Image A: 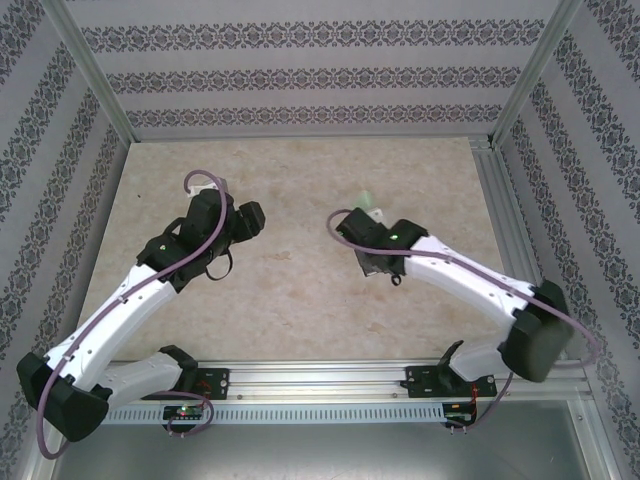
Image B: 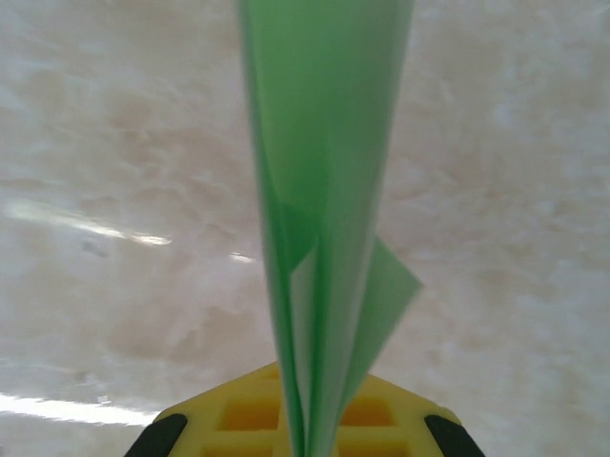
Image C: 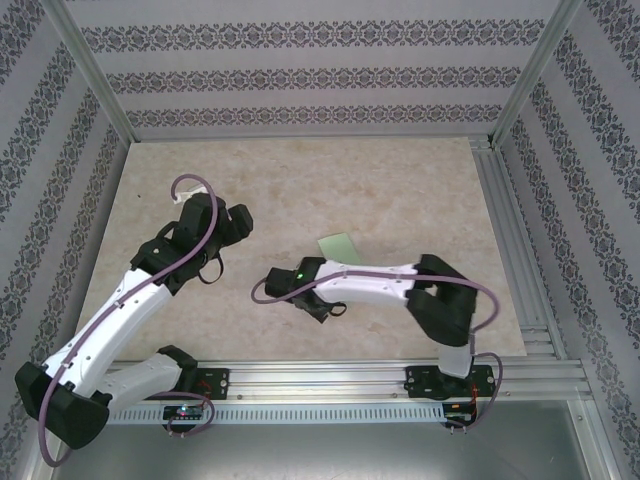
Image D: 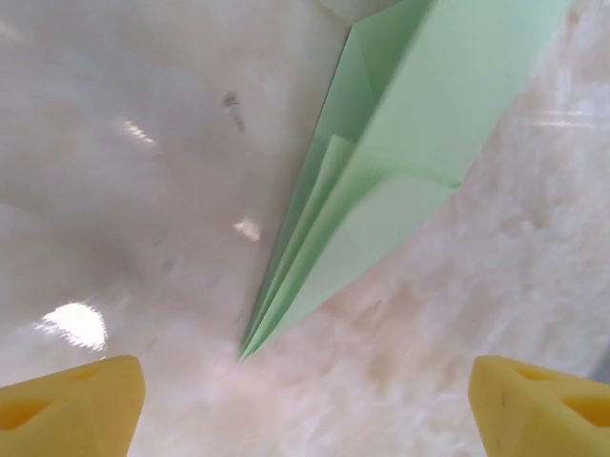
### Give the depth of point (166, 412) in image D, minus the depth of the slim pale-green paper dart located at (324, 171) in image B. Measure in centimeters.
-11.0

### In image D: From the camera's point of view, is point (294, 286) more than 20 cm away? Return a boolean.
false

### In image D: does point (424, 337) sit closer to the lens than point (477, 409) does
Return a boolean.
false

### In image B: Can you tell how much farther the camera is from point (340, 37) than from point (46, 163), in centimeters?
6.0

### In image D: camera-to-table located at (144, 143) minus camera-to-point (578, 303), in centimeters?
-23.3

